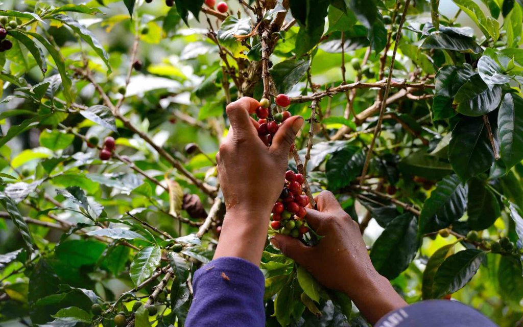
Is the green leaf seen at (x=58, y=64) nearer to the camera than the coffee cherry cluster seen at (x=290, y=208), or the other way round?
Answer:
The coffee cherry cluster is closest.
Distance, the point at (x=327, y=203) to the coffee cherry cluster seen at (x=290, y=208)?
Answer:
It comes to 103 millimetres.
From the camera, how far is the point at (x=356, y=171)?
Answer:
The camera is 1196 millimetres from the point at (x=356, y=171).
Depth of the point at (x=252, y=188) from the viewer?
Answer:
Estimated at 868 millimetres.
